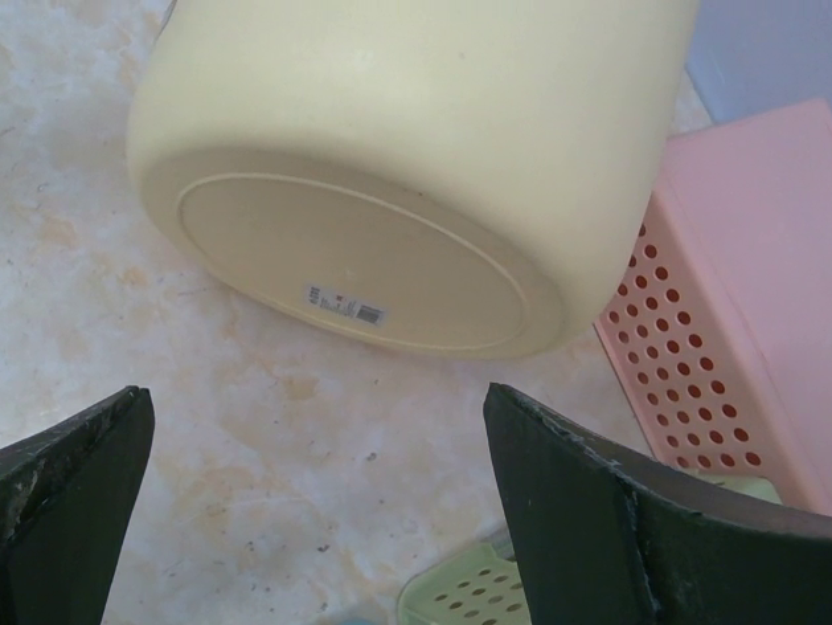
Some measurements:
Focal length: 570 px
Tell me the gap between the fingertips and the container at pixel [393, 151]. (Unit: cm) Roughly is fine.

About 6 cm.

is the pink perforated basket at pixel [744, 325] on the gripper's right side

Yes.

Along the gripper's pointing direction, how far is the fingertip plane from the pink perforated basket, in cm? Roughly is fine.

About 13 cm.

